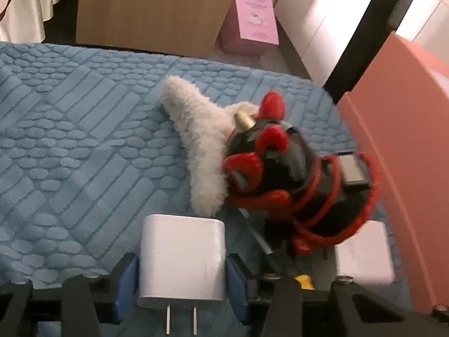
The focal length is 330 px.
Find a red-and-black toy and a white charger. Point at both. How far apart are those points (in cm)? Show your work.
Red-and-black toy: at (319, 201), depth ≈ 18.4 cm
White charger: at (181, 250), depth ≈ 13.3 cm
Difference in the image plane ≈ 8.4 cm
Depth difference = 18.4 − 13.3 = 5.1 cm
Straight-line distance = √(difference in the image plane² + depth difference²) = √(8.4² + 5.1²) = 9.8 cm
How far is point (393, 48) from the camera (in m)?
0.257
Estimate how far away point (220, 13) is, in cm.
88.3
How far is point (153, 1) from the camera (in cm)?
83.1
